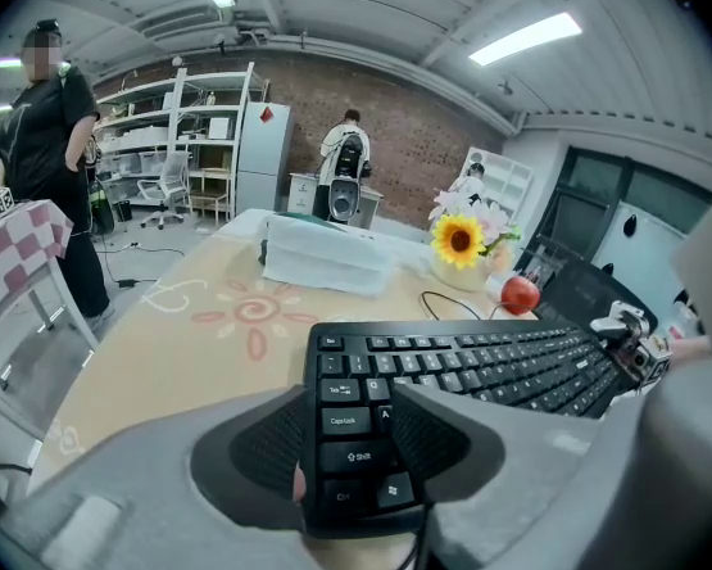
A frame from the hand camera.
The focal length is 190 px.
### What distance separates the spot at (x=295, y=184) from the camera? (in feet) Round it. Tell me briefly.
Roughly 8ft from the viewpoint.

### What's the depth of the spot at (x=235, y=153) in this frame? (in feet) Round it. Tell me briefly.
Somewhere near 6ft.

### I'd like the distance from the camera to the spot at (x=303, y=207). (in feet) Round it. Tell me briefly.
8ft from the camera.

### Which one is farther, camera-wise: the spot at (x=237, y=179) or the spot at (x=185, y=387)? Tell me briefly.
The spot at (x=237, y=179) lies farther out.

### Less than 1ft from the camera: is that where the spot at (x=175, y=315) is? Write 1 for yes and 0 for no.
1

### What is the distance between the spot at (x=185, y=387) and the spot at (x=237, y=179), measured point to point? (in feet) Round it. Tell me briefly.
Estimated: 9ft.

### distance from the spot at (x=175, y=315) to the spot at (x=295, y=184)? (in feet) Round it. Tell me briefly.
It comes to 9ft.

